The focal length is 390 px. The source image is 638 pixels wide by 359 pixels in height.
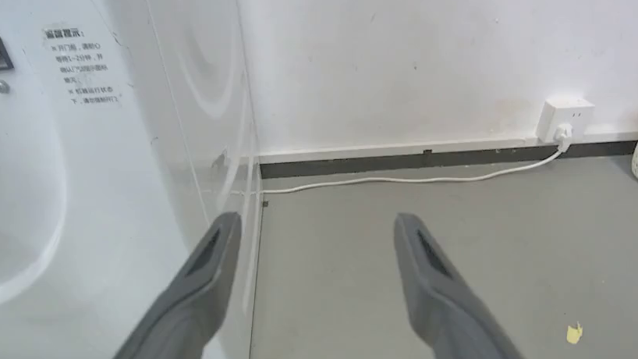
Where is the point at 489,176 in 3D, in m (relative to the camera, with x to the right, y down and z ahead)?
(0.384, -0.006, 0.879)

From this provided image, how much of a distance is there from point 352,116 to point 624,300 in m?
0.587

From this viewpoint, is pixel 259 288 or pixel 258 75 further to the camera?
pixel 258 75

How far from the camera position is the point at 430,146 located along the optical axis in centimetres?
88.0

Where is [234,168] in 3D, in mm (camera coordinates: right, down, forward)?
(-121, -15, 540)

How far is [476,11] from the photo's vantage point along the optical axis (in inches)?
28.76

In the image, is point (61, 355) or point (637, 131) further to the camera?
point (637, 131)

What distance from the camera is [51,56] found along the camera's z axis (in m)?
0.221

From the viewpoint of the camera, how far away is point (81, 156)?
259mm

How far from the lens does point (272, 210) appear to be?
833mm

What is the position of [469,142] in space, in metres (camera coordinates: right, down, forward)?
(0.338, -0.083, 0.878)

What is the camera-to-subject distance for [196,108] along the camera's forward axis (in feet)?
1.176

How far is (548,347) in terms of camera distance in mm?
558

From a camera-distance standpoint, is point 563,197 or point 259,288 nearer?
point 259,288

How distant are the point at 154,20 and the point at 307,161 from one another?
24.93 inches

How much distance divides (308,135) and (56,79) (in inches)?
25.42

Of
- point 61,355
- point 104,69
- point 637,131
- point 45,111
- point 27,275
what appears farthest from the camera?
point 637,131

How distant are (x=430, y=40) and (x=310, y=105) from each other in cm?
26.5

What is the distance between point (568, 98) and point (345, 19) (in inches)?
20.49

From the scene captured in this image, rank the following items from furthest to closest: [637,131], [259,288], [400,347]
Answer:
[637,131] > [259,288] > [400,347]

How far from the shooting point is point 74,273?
325mm

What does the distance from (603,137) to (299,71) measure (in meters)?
0.718

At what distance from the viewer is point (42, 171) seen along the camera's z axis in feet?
0.939
